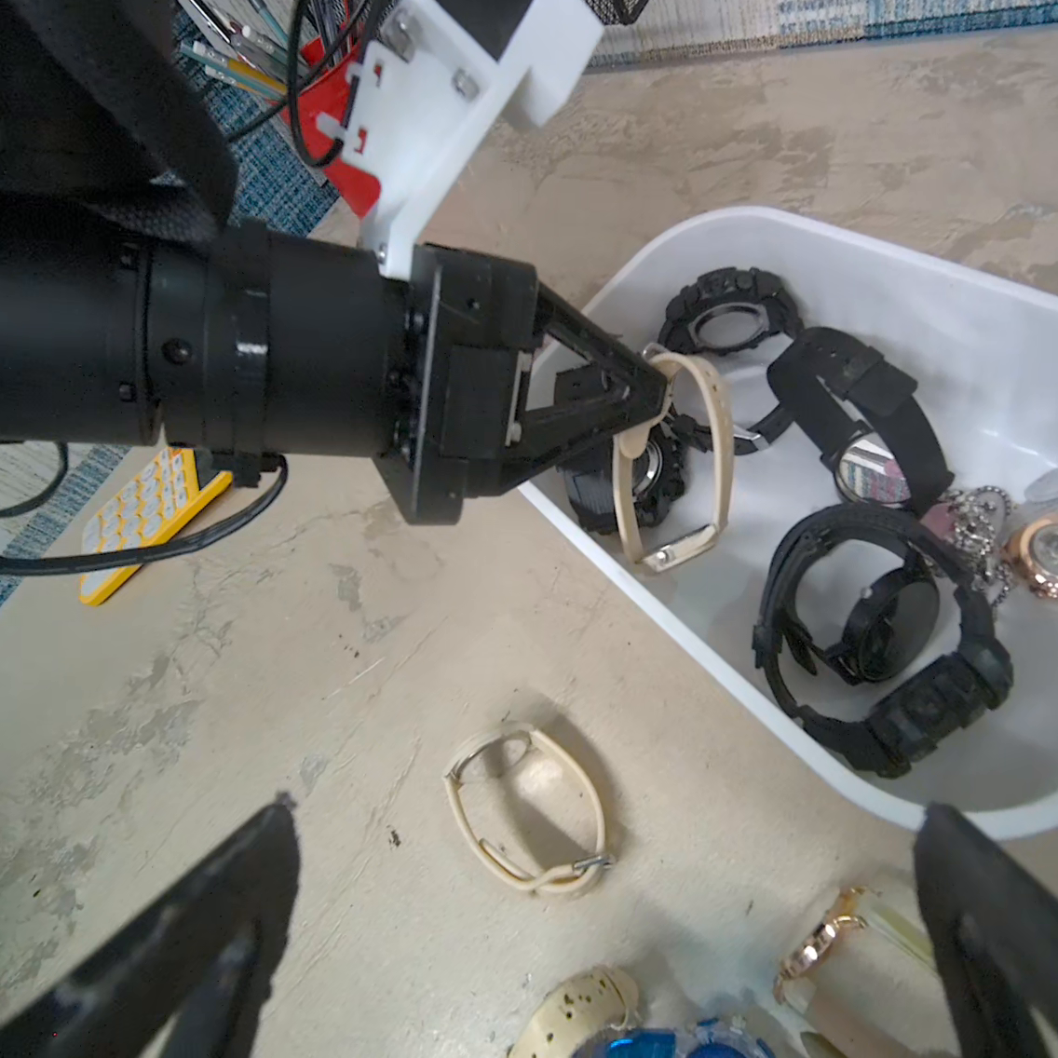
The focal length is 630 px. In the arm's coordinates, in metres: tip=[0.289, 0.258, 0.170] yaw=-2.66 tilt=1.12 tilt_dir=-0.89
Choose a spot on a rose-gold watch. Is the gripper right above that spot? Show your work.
Rose-gold watch: at (827, 947)
Where the gripper would land: (780, 920)
Error right in the picture ≈ 0.016 m
Error up in the picture ≈ -0.007 m
Picture right, in the arm's axes = (cos(yaw), sin(yaw)) = (cos(-2.66), sin(-2.66)) = (-0.886, -0.463)
Picture up, in the arm's axes = (-sin(yaw), cos(yaw)) = (0.463, -0.886)
Move = error right · picture right + error up · picture up = 0.016 · (-0.886, -0.463) + (-0.007) · (0.463, -0.886) = (-0.017, -0.001) m
Target = tip + move = (0.289, 0.258) + (-0.017, -0.001) = (0.272, 0.257) m
Distance to move = √((-0.017)² + (-0.001)²) = 0.017 m
Lined up (within 0.02 m)? 0.017 < 0.02, so yes
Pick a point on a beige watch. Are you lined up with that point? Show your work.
Beige watch: at (626, 501)
Where the gripper would land: (780, 920)
Error right in the picture ≈ -0.035 m
Error up in the picture ≈ 0.136 m
Picture right, in the arm's axes = (cos(yaw), sin(yaw)) = (cos(-2.66), sin(-2.66)) = (-0.886, -0.463)
Picture up, in the arm's axes = (-sin(yaw), cos(yaw)) = (0.463, -0.886)
Move = error right · picture right + error up · picture up = -0.035 · (-0.886, -0.463) + 0.136 · (0.463, -0.886) = (0.094, -0.104) m
Target = tip + move = (0.289, 0.258) + (0.094, -0.104) = (0.383, 0.154) m
Distance to move = √(0.094² + (-0.104)²) = 0.140 m
Lined up (within 0.02 m)? 0.140 ≥ 0.02, so no
